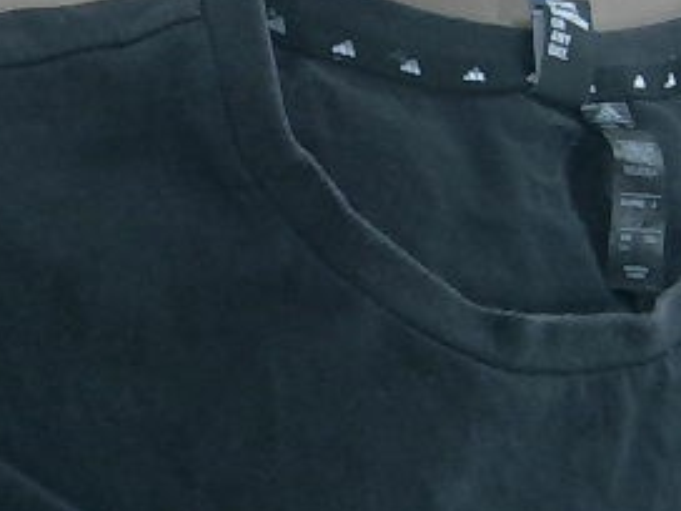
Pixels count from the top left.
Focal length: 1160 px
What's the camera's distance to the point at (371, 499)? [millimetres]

approximately 283 millimetres

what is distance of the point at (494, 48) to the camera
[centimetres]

approximately 34.1 centimetres

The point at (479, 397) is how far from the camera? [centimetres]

approximately 30.3 centimetres

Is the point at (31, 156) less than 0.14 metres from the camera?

no

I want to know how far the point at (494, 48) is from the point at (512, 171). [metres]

approximately 0.037 metres

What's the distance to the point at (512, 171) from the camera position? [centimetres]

approximately 33.4 centimetres

